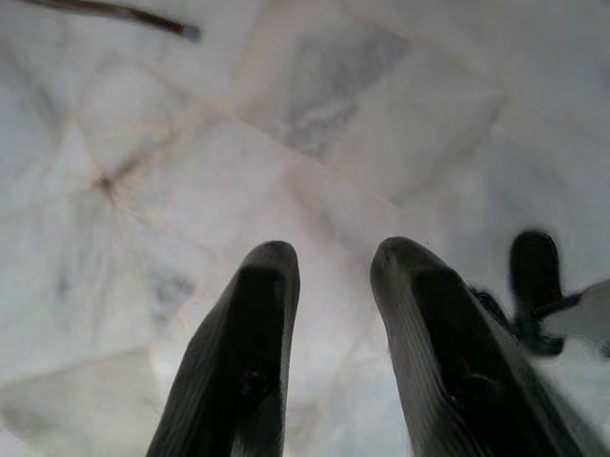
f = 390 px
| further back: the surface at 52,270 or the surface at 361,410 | surface at 52,270 |
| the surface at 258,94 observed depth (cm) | 69.3 |
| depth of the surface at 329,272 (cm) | 66.9 |
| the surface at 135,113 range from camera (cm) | 76.1 |
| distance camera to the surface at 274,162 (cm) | 68.6 |
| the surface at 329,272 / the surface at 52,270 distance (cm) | 56.3 |
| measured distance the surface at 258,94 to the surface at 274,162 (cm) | 12.6 |
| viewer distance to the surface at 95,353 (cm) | 76.5 |
